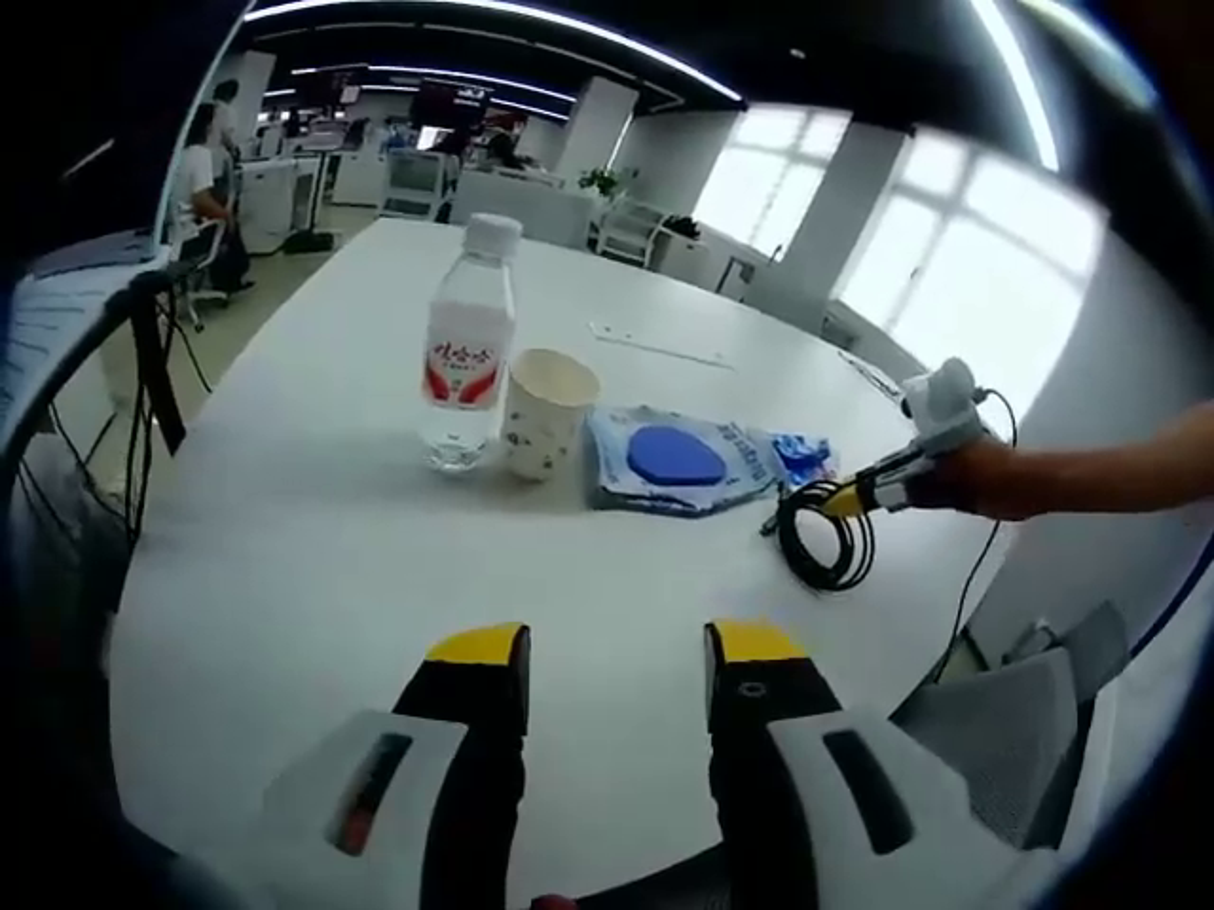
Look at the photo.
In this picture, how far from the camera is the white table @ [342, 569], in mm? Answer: 184 mm.
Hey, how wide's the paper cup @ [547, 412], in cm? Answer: 5 cm.
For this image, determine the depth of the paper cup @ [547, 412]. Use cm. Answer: 25 cm.
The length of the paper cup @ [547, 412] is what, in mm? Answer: 97 mm.
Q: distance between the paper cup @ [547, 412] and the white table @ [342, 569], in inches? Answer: 6 in.
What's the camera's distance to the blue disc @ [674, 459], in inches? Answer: 15 in.
